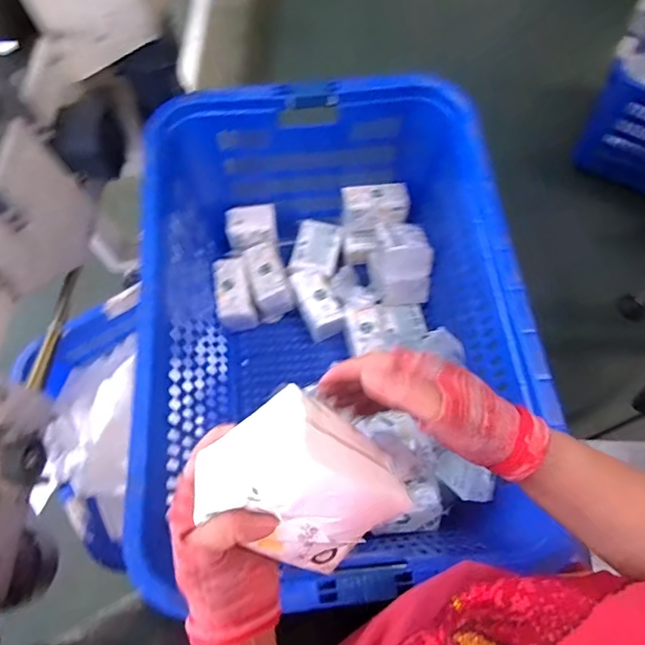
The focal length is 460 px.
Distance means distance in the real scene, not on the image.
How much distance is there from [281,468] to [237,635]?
0.106m

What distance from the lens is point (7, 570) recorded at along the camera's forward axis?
1.897 feet

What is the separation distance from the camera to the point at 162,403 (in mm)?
590

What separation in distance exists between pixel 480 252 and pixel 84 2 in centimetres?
62.3

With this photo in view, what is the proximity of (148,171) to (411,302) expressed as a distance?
519 mm

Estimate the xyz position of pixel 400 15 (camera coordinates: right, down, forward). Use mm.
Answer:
(367, -1441, 2179)

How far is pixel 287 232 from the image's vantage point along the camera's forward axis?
1008 mm

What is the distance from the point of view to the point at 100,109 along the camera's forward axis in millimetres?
709

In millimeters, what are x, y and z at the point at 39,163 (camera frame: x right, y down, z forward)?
(-387, -217, 636)

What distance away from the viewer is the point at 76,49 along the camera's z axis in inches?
26.02

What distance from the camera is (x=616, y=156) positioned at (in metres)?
1.532

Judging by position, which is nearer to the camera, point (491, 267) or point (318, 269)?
point (491, 267)

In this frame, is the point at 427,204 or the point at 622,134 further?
the point at 622,134

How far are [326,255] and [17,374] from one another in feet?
1.884

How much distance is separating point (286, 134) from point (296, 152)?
0.053 meters

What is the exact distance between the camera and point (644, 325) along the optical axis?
1.410m

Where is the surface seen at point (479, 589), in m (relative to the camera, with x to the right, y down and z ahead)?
(0.104, 0.176, 0.307)

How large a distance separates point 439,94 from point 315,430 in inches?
24.74

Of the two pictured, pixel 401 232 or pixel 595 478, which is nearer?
pixel 595 478

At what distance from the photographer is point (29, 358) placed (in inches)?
27.22

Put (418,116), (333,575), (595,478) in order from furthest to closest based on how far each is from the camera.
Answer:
(418,116), (333,575), (595,478)

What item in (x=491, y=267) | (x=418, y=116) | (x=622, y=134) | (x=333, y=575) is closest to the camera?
(x=333, y=575)

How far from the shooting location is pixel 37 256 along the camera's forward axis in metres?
0.647
